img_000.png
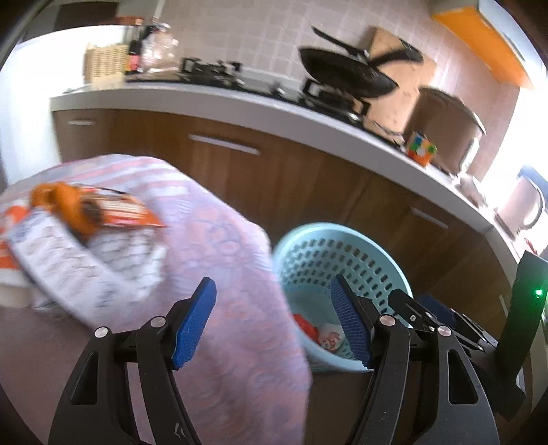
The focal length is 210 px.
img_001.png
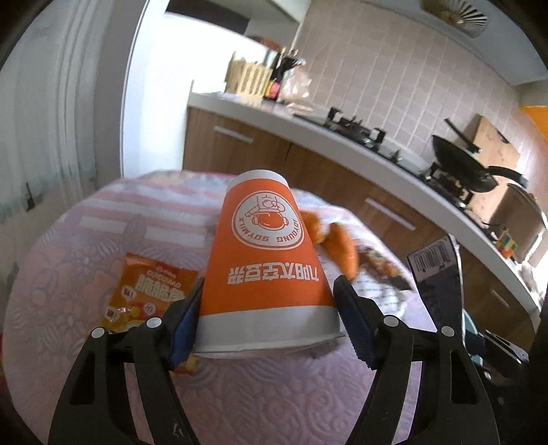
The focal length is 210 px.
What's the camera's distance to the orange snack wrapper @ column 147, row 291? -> 15.3 cm
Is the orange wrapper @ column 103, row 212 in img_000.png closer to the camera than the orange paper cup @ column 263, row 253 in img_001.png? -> No
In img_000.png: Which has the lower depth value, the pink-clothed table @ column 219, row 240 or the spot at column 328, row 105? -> The pink-clothed table @ column 219, row 240
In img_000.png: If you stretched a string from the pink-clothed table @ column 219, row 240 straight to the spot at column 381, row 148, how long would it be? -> 31.4 cm
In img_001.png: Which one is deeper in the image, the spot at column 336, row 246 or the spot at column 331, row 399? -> The spot at column 336, row 246
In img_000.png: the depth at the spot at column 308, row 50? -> 40.3 cm
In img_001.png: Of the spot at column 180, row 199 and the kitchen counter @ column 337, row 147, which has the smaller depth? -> The spot at column 180, row 199
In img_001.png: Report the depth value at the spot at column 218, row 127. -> 57.3 cm
